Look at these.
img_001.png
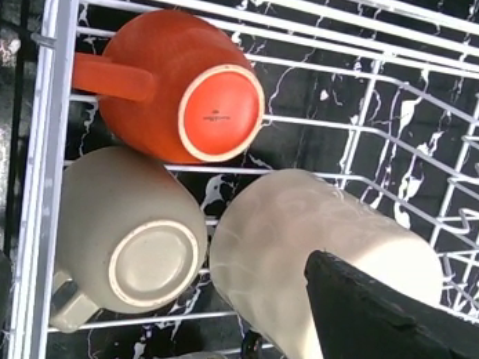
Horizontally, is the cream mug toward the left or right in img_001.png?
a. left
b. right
a.

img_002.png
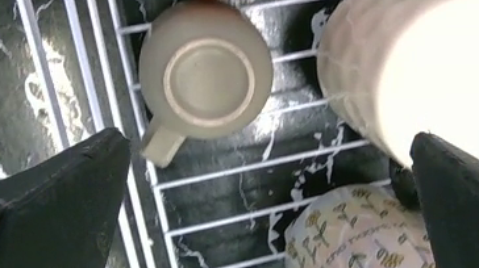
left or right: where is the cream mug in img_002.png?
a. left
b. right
b.

